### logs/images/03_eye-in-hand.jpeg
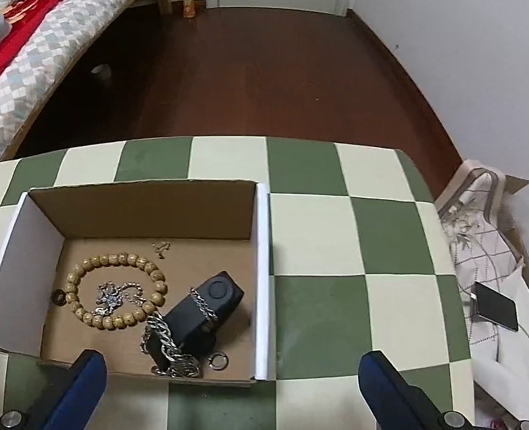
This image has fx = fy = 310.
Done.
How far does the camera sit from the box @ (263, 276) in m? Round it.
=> 0.16
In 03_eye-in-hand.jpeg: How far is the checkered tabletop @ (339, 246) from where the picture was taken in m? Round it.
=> 0.26
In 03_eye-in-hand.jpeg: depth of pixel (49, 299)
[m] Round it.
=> 0.21
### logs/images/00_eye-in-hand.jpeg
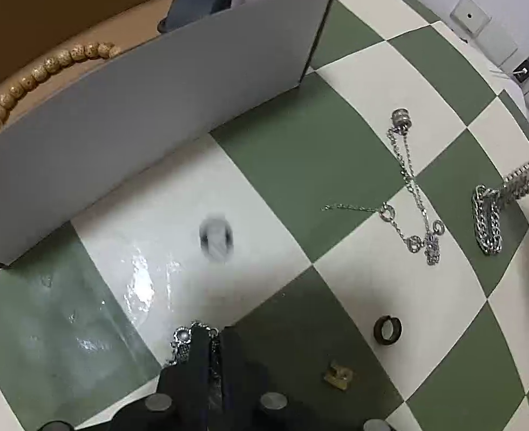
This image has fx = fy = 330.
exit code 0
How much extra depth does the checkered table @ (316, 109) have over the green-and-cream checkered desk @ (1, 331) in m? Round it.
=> 0.06
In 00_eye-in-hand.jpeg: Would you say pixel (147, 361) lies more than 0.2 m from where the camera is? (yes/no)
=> no
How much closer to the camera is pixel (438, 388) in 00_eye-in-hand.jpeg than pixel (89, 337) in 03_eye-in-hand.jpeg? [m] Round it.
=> 0.06
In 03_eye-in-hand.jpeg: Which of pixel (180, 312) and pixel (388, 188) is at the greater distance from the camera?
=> pixel (388, 188)
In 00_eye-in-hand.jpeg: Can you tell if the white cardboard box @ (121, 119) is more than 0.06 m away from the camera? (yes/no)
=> yes
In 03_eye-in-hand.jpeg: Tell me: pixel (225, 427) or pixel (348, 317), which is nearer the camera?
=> pixel (225, 427)
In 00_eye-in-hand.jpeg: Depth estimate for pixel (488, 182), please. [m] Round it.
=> 0.18
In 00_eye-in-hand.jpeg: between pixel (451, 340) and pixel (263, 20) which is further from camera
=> pixel (451, 340)
